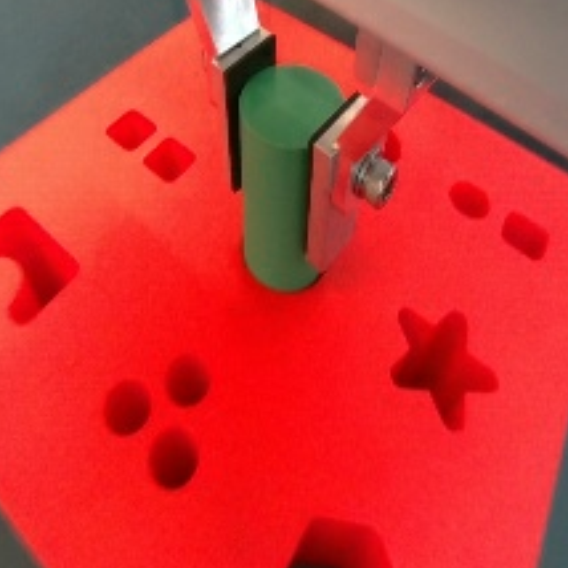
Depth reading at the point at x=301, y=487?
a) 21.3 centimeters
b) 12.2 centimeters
b) 12.2 centimeters

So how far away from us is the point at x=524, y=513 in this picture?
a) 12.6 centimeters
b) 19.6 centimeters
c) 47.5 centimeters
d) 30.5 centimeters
a) 12.6 centimeters

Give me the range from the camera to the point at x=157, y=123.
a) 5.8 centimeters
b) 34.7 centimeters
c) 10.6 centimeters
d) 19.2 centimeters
d) 19.2 centimeters

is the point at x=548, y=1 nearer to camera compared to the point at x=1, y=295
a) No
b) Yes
b) Yes

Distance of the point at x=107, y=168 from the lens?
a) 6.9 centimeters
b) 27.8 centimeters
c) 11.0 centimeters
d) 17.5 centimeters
d) 17.5 centimeters

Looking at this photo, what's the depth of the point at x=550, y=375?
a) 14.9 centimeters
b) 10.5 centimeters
a) 14.9 centimeters

